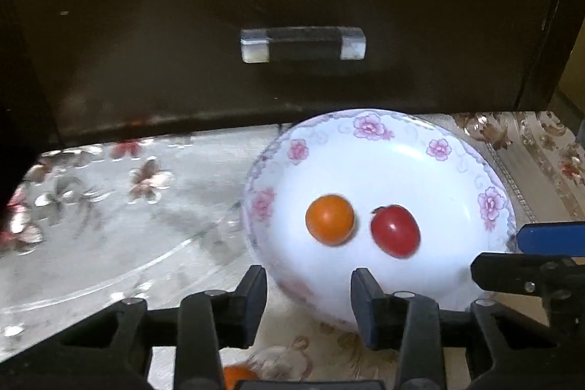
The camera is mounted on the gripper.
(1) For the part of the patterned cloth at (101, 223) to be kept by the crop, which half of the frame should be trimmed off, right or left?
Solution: right
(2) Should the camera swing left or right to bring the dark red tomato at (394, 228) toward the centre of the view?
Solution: right
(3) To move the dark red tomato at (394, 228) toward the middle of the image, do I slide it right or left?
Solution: left
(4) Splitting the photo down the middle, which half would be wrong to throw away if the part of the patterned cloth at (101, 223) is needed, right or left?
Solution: left
